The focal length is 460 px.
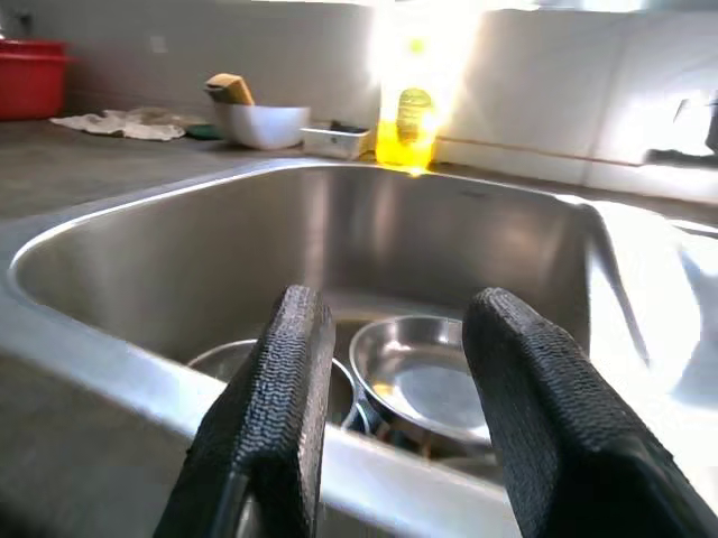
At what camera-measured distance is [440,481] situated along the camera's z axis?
0.128m

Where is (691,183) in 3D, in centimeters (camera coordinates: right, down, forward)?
(37.5, -8.9, 51.7)

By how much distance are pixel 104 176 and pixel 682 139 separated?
0.533 metres

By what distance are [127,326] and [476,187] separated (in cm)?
40.1

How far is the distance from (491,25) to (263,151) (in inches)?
12.67

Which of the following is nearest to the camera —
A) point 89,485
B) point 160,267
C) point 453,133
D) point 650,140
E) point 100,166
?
point 89,485

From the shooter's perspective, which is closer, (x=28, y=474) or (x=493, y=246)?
(x=28, y=474)

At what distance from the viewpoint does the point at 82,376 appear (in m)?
0.158

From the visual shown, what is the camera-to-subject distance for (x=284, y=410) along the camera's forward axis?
0.061 meters

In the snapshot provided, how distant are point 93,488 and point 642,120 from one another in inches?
23.56

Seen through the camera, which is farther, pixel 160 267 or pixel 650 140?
pixel 650 140

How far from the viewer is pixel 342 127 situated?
2.092 feet

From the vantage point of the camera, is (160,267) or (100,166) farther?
(100,166)

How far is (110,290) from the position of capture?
1.078 ft

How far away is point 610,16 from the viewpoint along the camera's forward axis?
0.497 meters

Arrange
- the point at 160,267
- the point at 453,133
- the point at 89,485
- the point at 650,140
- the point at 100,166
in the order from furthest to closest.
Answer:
the point at 453,133 > the point at 650,140 > the point at 100,166 > the point at 160,267 > the point at 89,485

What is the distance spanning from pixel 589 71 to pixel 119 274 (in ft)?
1.736

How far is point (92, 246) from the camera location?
0.313 m

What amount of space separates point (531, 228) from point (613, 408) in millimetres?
501

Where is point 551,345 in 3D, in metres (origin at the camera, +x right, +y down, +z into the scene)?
(0.031, 0.013, 0.073)

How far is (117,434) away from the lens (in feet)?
0.443

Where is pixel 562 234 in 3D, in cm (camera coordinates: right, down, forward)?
(22.8, -3.1, 51.5)

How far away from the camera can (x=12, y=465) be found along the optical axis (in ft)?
0.405
